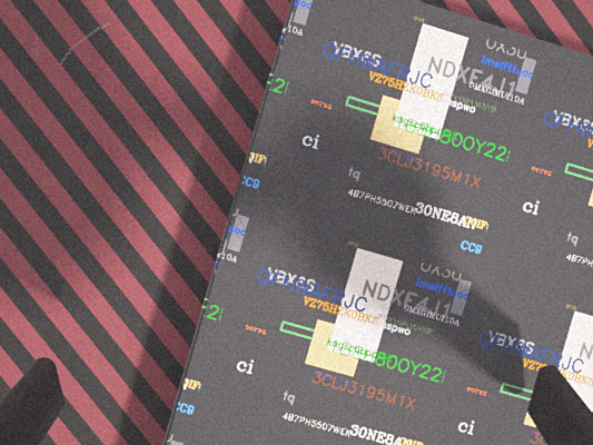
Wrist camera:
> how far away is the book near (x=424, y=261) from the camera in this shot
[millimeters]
About 101 mm.
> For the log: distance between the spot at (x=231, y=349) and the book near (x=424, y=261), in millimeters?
About 49 mm.
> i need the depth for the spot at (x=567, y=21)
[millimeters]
About 129 mm.
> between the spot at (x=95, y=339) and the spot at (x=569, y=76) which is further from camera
The spot at (x=95, y=339).
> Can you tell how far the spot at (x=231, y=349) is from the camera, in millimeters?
About 100 mm.
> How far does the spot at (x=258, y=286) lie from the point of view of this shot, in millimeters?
About 100 mm.
